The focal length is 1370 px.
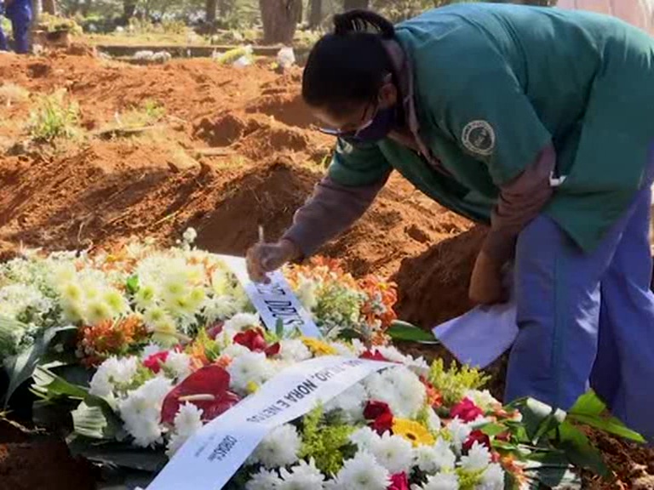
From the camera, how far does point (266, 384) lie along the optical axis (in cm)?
288

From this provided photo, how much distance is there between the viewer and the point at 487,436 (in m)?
2.86

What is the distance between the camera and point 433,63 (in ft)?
11.1

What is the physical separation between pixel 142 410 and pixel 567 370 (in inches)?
53.5

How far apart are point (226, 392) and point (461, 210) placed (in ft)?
4.31

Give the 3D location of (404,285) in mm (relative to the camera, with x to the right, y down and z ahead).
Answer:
(332, 174, 5918)

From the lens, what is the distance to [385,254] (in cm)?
639

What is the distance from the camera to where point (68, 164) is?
834 centimetres

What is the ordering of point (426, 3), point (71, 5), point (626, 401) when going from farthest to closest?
point (71, 5), point (426, 3), point (626, 401)

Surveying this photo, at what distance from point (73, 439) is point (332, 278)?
1.16 metres

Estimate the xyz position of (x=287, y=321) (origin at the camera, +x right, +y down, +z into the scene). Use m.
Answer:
(-0.10, 0.20, 3.51)

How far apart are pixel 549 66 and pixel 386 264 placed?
2.75 m

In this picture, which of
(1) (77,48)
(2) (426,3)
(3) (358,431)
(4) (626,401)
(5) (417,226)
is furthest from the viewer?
(2) (426,3)

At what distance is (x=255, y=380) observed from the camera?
2.94 m

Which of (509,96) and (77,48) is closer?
(509,96)

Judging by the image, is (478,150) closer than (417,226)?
Yes

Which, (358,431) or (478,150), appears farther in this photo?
(478,150)

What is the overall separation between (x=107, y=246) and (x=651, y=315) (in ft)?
10.1

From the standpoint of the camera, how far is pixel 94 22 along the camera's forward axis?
3353 centimetres

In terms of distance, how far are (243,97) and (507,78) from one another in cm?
795

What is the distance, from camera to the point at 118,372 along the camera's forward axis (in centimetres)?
301

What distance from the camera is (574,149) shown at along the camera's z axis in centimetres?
373

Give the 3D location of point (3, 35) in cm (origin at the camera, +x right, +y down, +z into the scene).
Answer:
(-413, -268, 1755)
